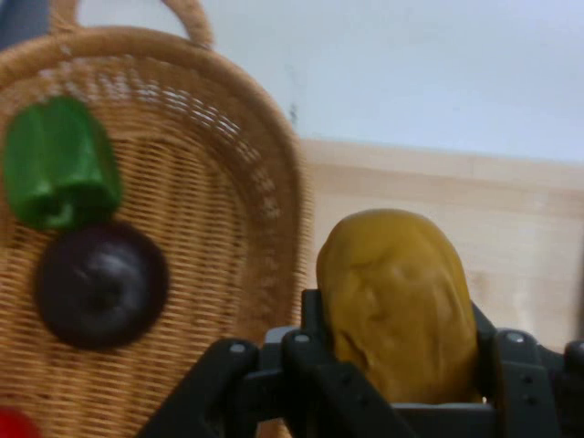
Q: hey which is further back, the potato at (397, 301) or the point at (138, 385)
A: It would be the point at (138, 385).
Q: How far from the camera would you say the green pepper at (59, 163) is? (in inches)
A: The green pepper at (59, 163) sits about 13.8 in away.
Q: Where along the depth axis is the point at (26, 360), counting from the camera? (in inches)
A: Roughly 14.6 in from the viewpoint.
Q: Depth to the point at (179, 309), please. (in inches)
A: The point at (179, 309) sits about 15.1 in away.
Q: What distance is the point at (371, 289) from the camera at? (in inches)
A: 5.7 in or so.
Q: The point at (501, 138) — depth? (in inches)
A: Roughly 17.4 in from the viewpoint.
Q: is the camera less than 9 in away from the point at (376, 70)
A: no
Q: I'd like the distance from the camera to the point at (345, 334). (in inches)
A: Roughly 5.6 in.
